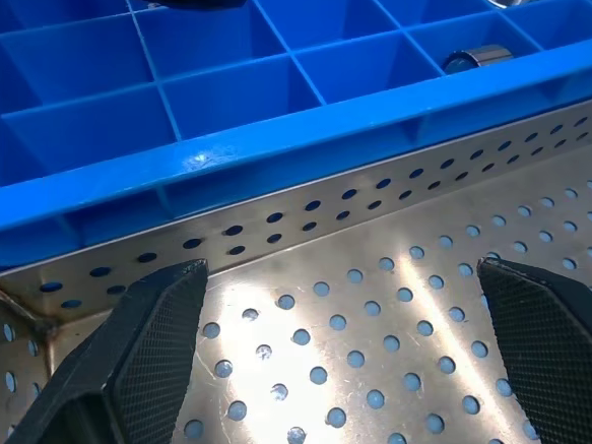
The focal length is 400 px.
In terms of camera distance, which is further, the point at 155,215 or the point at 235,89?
the point at 235,89

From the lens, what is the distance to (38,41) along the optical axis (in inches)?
6.62

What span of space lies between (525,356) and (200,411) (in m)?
0.11

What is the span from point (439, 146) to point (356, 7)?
0.10 meters

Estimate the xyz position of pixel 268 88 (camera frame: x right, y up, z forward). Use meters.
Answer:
(-0.012, 0.059, 0.178)

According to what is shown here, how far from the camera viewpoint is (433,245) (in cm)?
18.7

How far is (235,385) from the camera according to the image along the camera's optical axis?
148 millimetres

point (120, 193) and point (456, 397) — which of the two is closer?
point (120, 193)

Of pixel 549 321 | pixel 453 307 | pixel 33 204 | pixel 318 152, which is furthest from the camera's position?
pixel 453 307

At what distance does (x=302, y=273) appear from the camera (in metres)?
0.17

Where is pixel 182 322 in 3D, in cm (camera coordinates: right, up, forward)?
(-2.4, -2.1, 8.4)

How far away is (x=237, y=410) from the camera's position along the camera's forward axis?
144mm

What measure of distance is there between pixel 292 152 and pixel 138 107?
7.1 centimetres

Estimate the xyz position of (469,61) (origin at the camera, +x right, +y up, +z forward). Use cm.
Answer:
(8.3, 7.7, 19.2)

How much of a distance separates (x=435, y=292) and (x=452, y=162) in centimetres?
5.8

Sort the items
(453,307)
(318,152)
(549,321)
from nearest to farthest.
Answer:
(549,321)
(318,152)
(453,307)

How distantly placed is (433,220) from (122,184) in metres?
0.14

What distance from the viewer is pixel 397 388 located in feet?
0.50

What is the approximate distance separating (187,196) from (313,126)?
0.05m

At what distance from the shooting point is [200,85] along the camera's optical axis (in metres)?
0.16

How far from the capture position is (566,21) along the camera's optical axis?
22.3cm

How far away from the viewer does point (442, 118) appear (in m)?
0.15

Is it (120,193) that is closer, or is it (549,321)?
(549,321)
